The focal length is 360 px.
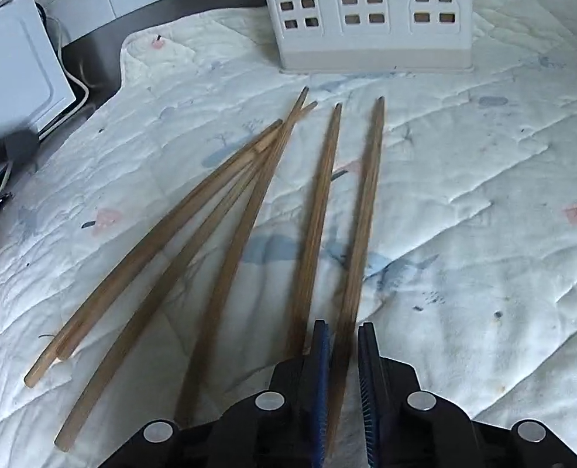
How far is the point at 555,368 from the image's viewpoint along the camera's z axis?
3.79 inches

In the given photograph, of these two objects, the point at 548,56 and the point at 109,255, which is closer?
the point at 109,255

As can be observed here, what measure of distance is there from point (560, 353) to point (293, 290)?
4.43 inches

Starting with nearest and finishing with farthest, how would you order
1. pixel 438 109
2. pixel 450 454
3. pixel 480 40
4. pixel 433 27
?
pixel 450 454, pixel 438 109, pixel 433 27, pixel 480 40

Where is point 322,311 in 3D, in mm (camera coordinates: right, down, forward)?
(14, 31, 143)

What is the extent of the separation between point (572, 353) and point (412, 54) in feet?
0.906

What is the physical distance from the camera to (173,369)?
14.1 cm

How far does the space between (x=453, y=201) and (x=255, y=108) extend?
0.634 feet

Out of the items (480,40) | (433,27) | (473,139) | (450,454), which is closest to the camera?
(450,454)

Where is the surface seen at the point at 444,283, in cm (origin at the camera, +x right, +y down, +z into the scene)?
(6.3, 2.0, 13.6)

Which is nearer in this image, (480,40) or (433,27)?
(433,27)

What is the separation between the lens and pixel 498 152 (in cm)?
18.5

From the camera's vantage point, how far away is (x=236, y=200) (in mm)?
209

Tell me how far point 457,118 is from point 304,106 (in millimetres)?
121

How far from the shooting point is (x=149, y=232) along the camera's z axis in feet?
0.683

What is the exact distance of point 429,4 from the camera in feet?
0.793

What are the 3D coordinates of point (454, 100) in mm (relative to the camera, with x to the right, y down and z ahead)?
(122, -103, 238)

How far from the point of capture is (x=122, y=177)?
10.73 inches

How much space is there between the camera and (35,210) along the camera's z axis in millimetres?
290

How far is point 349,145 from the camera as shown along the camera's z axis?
22.1 cm

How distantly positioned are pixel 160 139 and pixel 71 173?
0.113 metres

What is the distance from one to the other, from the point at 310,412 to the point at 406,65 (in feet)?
1.003

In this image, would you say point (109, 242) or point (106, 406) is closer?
point (106, 406)
